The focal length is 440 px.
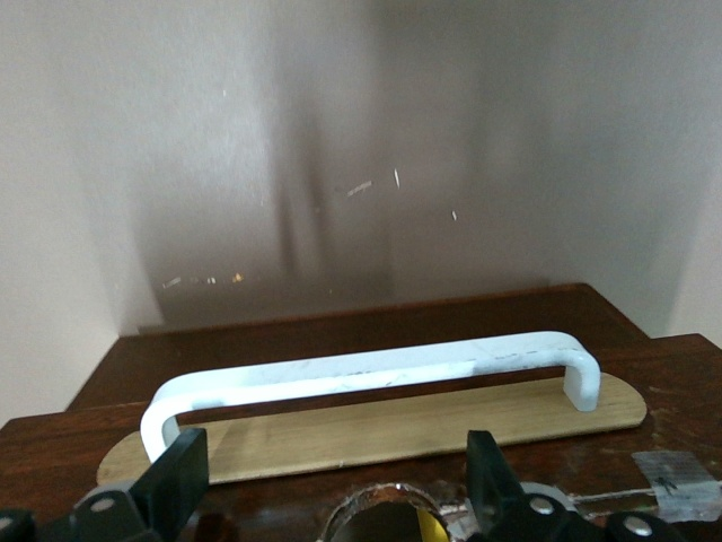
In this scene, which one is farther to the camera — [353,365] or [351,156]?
[351,156]

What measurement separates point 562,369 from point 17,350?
1.167ft

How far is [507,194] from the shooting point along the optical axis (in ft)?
0.945

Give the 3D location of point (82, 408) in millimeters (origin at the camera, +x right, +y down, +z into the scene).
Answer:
(-157, 74, 241)

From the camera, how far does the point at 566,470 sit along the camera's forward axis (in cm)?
16.1

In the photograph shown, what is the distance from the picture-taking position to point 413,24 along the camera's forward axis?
238mm

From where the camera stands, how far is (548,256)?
312 millimetres

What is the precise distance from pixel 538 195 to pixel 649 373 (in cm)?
13.3

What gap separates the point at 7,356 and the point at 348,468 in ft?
0.939

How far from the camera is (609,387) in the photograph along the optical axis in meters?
0.191

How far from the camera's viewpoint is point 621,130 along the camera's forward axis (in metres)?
0.275

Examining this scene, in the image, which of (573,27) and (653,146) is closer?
(573,27)

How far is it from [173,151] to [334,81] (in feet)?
0.339

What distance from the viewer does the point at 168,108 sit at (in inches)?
9.69

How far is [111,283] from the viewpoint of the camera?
0.291m

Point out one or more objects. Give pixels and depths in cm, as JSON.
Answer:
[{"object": "white handle", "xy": [372, 368], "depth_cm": 16.0}]

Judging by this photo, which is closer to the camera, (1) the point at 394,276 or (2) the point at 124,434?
(2) the point at 124,434

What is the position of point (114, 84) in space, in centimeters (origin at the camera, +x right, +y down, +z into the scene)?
(-13.7, -10.5, 23.8)
